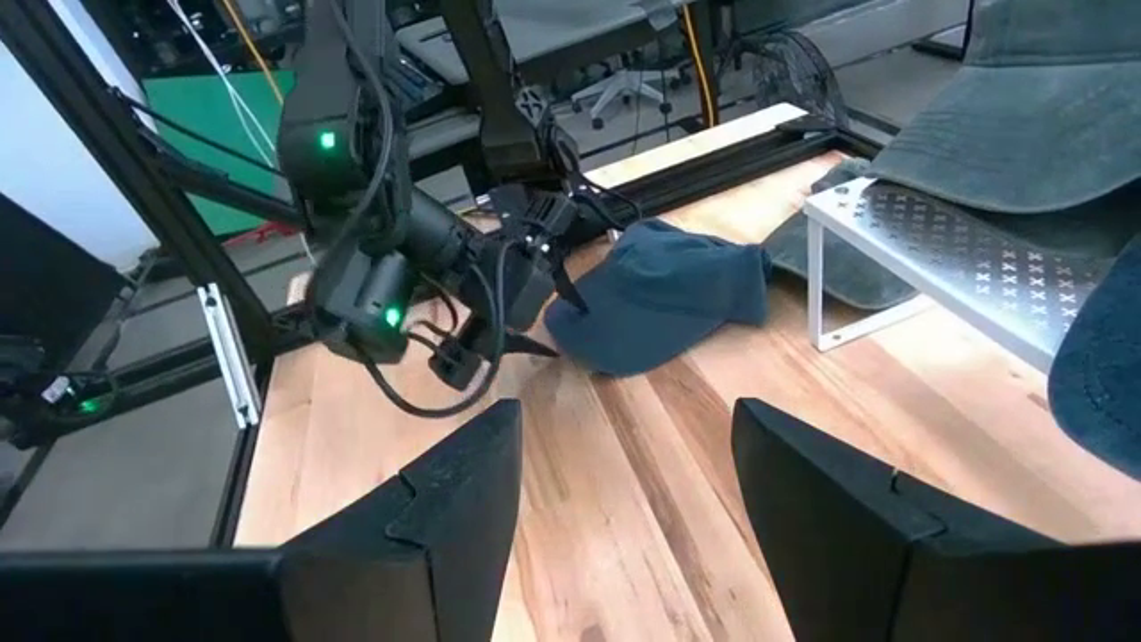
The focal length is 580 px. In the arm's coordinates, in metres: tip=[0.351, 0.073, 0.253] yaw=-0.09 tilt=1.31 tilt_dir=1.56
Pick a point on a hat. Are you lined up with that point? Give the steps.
Hat: pixel (669, 295)
Going straight down, the gripper lands: below the picture
Offset right in the picture ~ 0.005 m
Offset up in the picture ~ 0.339 m
Picture right, in the arm's axes = (cos(yaw), sin(yaw)) = (cos(-0.09), sin(-0.09)) = (0.996, -0.090)
Picture up, in the arm's axes = (-sin(yaw), cos(yaw)) = (0.090, 0.996)
Move = offset right * picture right + offset up * picture up = 0.005 * (0.996, -0.090) + 0.339 * (0.090, 0.996) = (0.035, 0.337) m
Goal = tip + move = (0.351, 0.073) + (0.035, 0.337) = (0.386, 0.410) m
Distance to move = sqrt(0.035**2 + 0.337**2) = 0.339 m
Lined up (within 0.02 m)? 0.339 >= 0.02, so no
